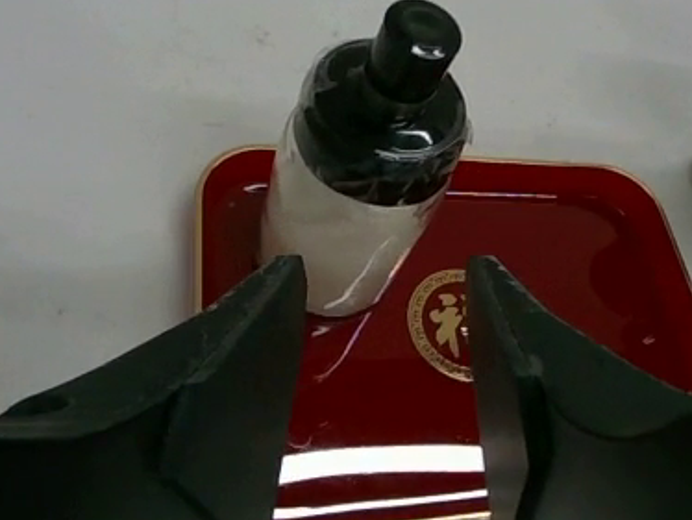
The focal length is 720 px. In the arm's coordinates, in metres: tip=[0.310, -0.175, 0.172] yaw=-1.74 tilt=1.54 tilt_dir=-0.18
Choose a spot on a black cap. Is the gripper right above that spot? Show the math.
Black cap: at (415, 52)
Going straight down, the gripper lands at: (262, 483)
Gap right in the image ≈ 0.011 m
Gap up in the image ≈ 0.082 m
Image right, in the arm's axes = (cos(yaw), sin(yaw)) = (cos(-1.74), sin(-1.74)) = (-0.168, -0.986)
Image up, in the arm's axes = (-sin(yaw), cos(yaw)) = (0.986, -0.168)
Move = gap right × image right + gap up × image up = 0.011 × (-0.168, -0.986) + 0.082 × (0.986, -0.168) = (0.079, -0.025) m
Target = tip + move = (0.310, -0.175) + (0.079, -0.025) = (0.389, -0.200) m
Distance to move = √(0.079² + (-0.025)²) = 0.083 m
Lined up (within 0.02 m)? 0.083 ≥ 0.02, so no
